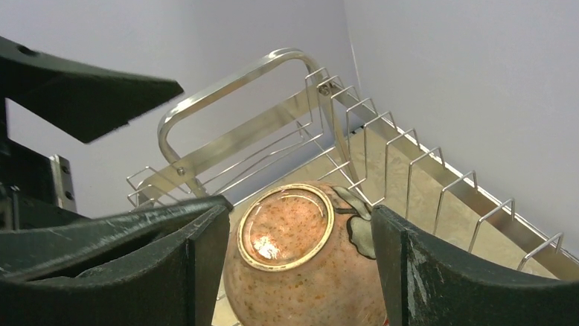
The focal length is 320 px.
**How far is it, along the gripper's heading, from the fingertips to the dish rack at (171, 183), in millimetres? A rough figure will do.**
Approximately 141 millimeters.

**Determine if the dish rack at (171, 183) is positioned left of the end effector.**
Yes.

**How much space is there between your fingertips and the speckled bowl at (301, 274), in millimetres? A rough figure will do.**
Approximately 50 millimeters.

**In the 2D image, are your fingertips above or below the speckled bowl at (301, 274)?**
Above.

